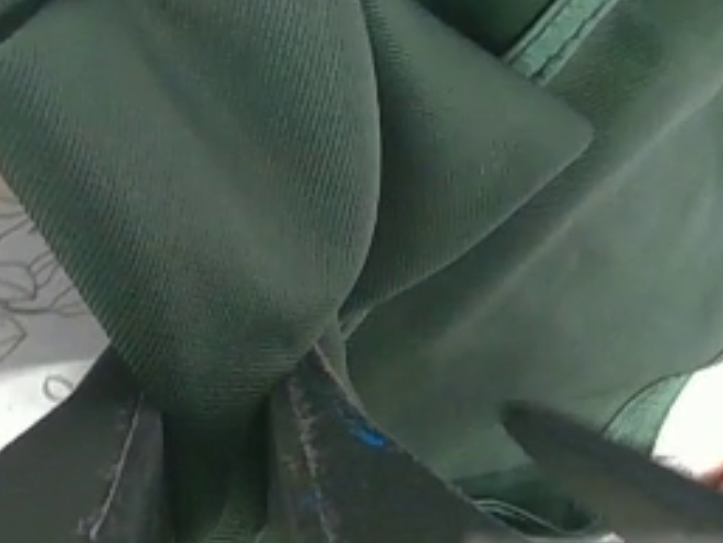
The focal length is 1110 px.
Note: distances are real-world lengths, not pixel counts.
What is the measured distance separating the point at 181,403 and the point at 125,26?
0.040 metres

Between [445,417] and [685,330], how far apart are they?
0.284ft

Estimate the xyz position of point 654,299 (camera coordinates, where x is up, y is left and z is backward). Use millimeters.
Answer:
(-6, -63, -250)

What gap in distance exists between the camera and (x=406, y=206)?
145mm

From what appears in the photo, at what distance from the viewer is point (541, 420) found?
0.195 m

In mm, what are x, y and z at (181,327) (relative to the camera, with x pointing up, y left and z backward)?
(-6, 19, -113)

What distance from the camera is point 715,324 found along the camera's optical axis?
0.285 m

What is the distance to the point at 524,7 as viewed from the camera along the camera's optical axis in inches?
5.73

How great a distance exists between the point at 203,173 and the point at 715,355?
0.218 m

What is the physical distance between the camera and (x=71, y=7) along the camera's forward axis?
0.339 ft

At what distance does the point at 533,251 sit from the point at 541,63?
0.047m

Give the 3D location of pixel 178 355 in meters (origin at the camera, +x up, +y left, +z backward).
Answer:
(-0.009, 0.019, -0.114)

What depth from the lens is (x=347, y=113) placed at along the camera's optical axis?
12.0cm

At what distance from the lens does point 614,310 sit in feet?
0.791

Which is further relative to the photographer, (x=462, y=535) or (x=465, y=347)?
(x=465, y=347)

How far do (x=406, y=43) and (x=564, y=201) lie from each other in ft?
0.219

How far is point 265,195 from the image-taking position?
11.6 centimetres

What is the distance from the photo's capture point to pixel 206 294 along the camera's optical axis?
113 millimetres

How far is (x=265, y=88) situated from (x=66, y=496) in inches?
1.92
